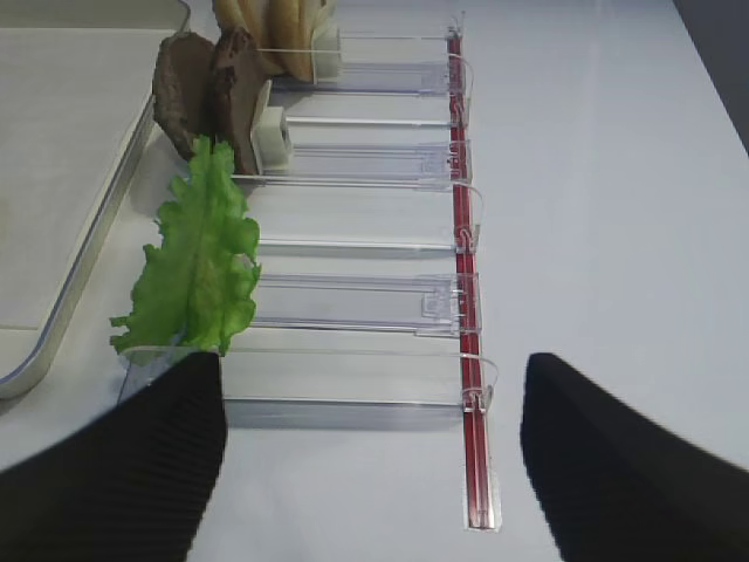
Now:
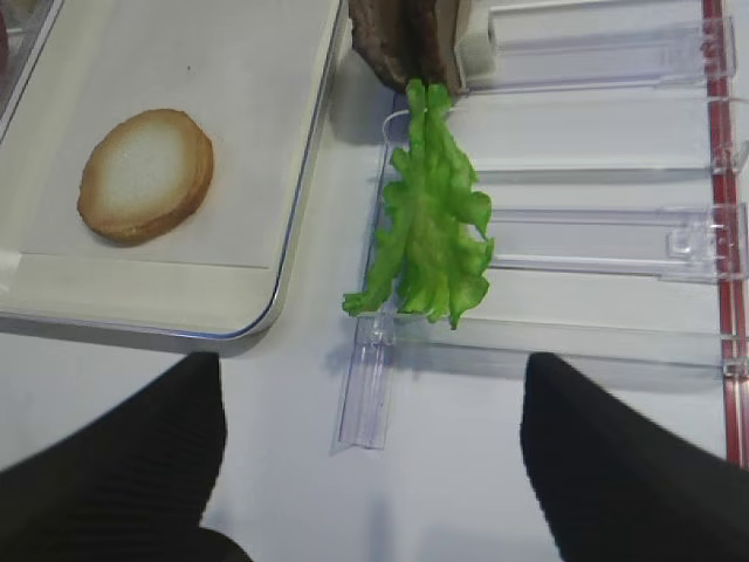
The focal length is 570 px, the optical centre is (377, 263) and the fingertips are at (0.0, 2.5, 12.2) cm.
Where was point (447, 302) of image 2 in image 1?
[218, 333]
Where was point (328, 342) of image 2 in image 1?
[94, 403]
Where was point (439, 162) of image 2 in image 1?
[218, 201]
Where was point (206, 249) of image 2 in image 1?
out of view
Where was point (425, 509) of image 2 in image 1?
out of view
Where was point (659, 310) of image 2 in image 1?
[414, 360]
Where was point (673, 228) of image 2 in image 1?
[426, 293]
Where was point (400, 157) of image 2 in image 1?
[178, 184]
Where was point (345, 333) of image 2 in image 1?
[114, 392]
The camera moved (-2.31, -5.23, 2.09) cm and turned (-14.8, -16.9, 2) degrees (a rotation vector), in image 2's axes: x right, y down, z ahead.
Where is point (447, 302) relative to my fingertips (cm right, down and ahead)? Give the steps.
Match in image 1: (218, 333)
Lens distortion: small
Without the rotation = (218, 333) rotated by (14.8, 16.9, -2) degrees = (391, 186)
Shift in y = 186 − 302 = -116 px
Pixels from centre = 186 − 263 = -77 px
Depth = (focal length × move down − pixels from centre × move ahead) ÷ shift = (570 × (-5.23) − (-77) × 2.09) ÷ (-116) = (-2981.1 − (-160.93)) ÷ (-116) = -2820.17 ÷ (-116) = 24.3 cm
Right of the camera = (x − centre x) × depth ÷ focal length = (447 − 377) × 24.3 ÷ 570 = 3.0 cm
Down from the camera = (y − centre y) × depth ÷ focal length = (302 − 263) × 24.3 ÷ 570 = 1.7 cm
From the fingertips = (right, down, depth) − fingertips = (3.0, 1.7, 24.3) − (0.0, 2.5, 12.2) = (3.0, -0.8, 12.1) cm
Between the fingers? no
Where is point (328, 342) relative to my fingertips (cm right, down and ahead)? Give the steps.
Match in image 1: (94, 403)
Lens distortion: small
Without the rotation = (94, 403) rotated by (14.8, 16.9, -2) degrees = (289, 252)
Shift in y = 252 − 342 = -90 px
Pixels from centre = 252 − 263 = -11 px
Depth = (focal length × move down − pixels from centre × move ahead) ÷ shift = (570 × (-5.23) − (-11) × 2.09) ÷ (-90) = (-2981.1 − (-22.99)) ÷ (-90) = -2958.11 ÷ (-90) = 32.9 cm
Right of the camera = (x − centre x) × depth ÷ focal length = (328 − 377) × 32.9 ÷ 570 = -2.8 cm
Down from the camera = (y − centre y) × depth ÷ focal length = (342 − 263) × 32.9 ÷ 570 = 4.6 cm
From the fingertips = (right, down, depth) − fingertips = (-2.8, 4.6, 32.9) − (0.0, 2.5, 12.2) = (-2.8, 2.1, 20.7) cm
Between the fingers? no
